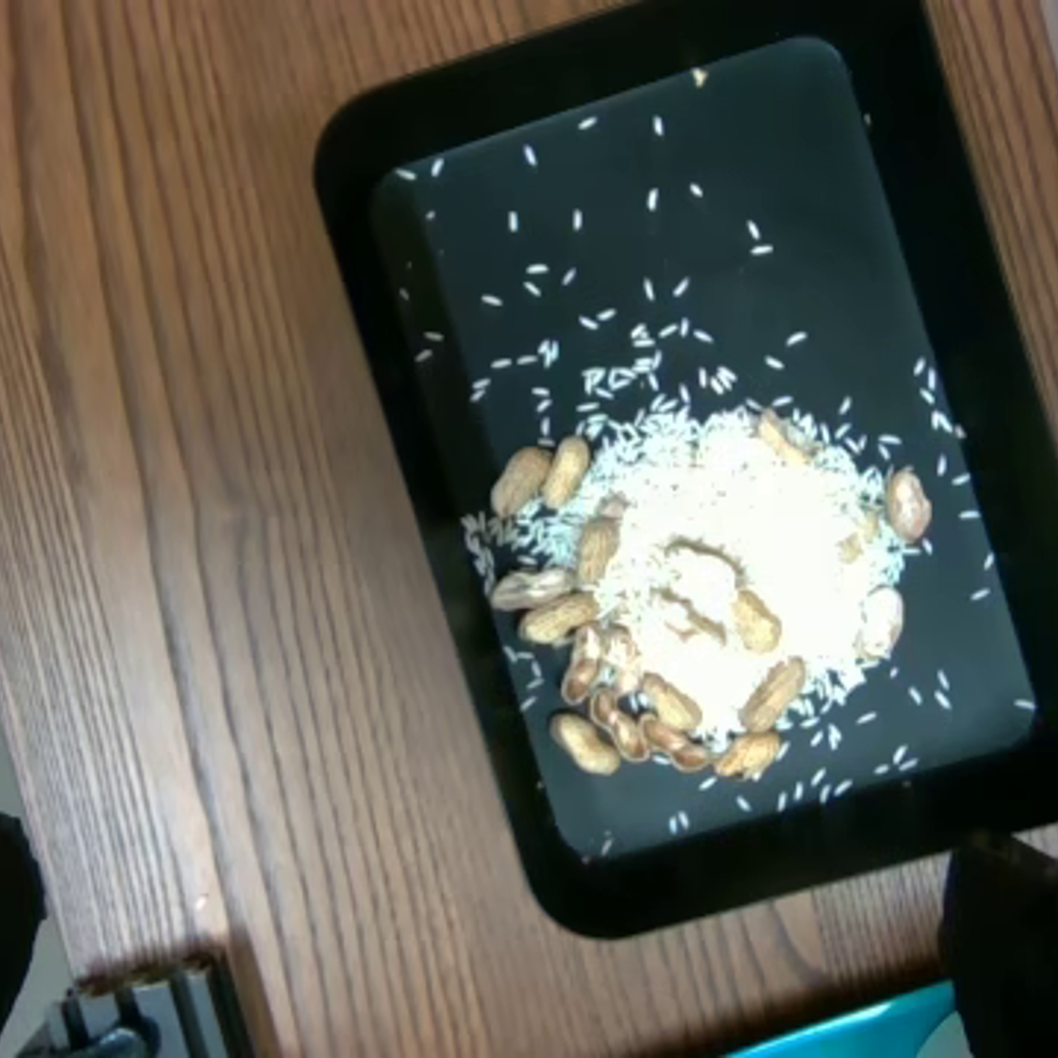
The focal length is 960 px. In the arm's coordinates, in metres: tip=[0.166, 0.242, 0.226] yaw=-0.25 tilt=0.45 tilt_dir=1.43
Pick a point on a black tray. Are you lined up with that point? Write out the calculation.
Black tray: pixel (874, 224)
Where the gripper would land: (524, 623)
Gap right in the picture ≈ 0.115 m
Gap up in the picture ≈ 0.133 m
Picture right, in the arm's axes = (cos(yaw), sin(yaw)) = (cos(-0.25), sin(-0.25)) = (0.969, -0.247)
Picture up, in the arm's axes = (-sin(yaw), cos(yaw)) = (0.247, 0.969)
Move = gap right · picture right + gap up · picture up = 0.115 · (0.969, -0.247) + 0.133 · (0.247, 0.969) = (0.144, 0.100) m
New position = tip + move = (0.166, 0.242) + (0.144, 0.100) = (0.310, 0.342) m
Length of the move = √(0.144² + 0.100²) = 0.175 m
Lined up (within 0.02 m)? 0.175 ≥ 0.02, so no
